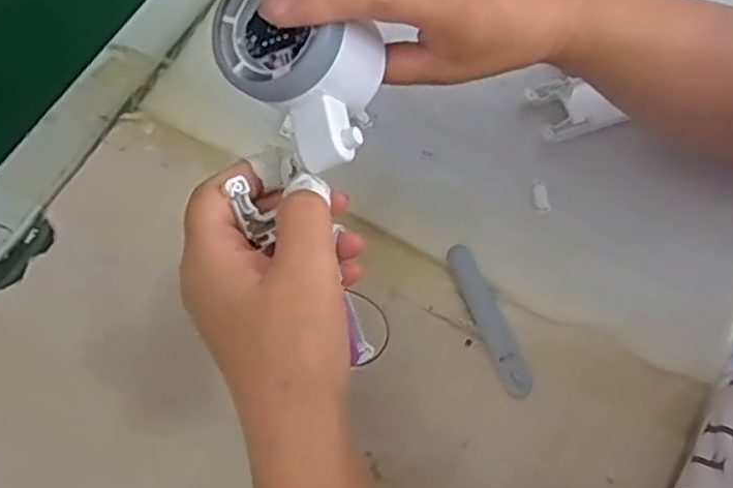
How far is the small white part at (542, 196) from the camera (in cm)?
42.0
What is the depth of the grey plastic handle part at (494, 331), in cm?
39.4
